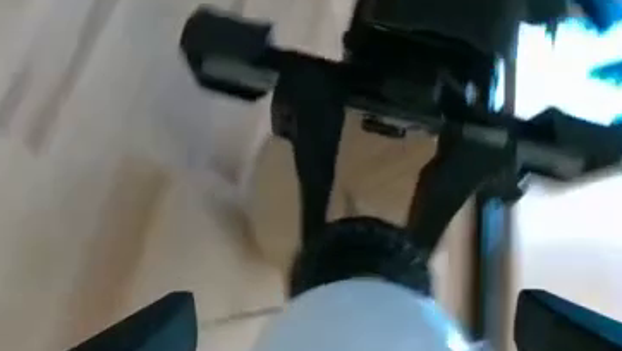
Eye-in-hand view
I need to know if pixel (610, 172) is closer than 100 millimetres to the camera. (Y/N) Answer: N.
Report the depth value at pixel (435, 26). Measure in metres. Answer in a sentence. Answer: Seen from the camera, pixel (435, 26) lies at a depth of 0.179 metres.
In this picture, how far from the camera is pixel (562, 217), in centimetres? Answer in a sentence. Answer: Along the camera's viewing axis, pixel (562, 217) is 93.6 centimetres out.
